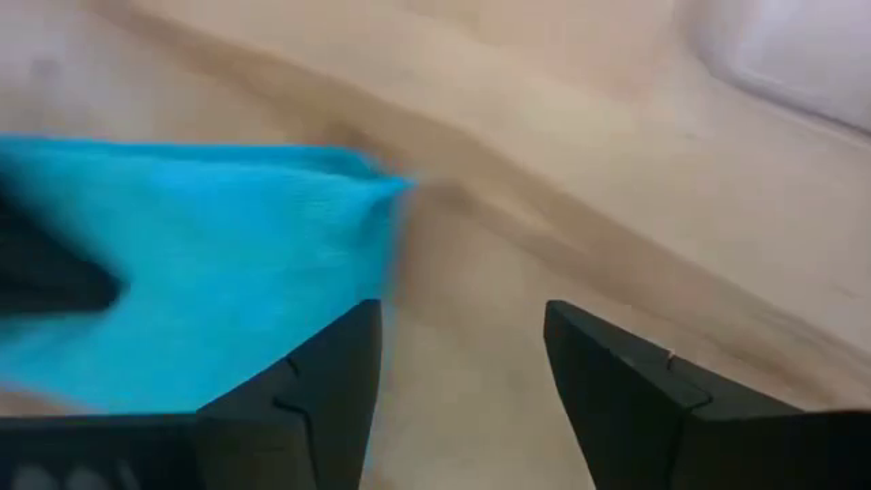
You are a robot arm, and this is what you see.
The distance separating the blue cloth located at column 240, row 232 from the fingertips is 3.8 in.
